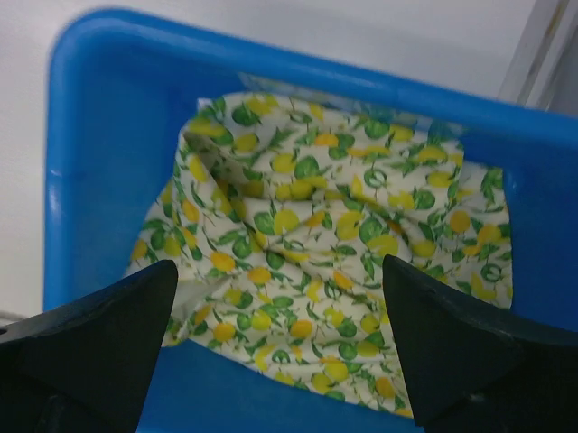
(1) I want to know how far the bin located at (99, 135) is from the lemon skirt located at (325, 262). No need to be exact.
Solution: Around 203 mm, point to point.
(2) I need the actual distance from the surface at (157, 246) to the surface at (487, 34), not the on-screen one. No need to be exact.
Solution: Best guess: 344 mm.
(3) Is the distance from the camera to the bin located at (99, 135) smaller than the distance from the camera to the lemon skirt located at (325, 262)? Reply YES or NO.
Solution: YES
(4) What's the distance from my viewpoint to the surface at (157, 246)? No need to be exact.
Solution: Its depth is about 317 mm.
